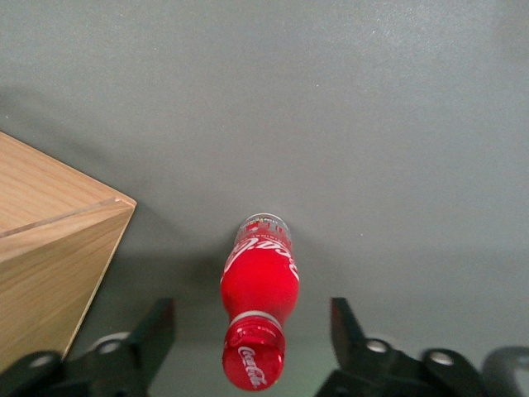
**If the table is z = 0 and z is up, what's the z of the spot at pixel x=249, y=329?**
0.174 metres

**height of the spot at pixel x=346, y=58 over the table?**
0.000 metres

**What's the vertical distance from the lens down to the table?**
0.304 metres

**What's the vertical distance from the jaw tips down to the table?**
0.160 metres

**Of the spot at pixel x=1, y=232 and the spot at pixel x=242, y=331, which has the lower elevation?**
The spot at pixel x=1, y=232

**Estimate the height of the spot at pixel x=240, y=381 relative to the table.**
0.183 metres

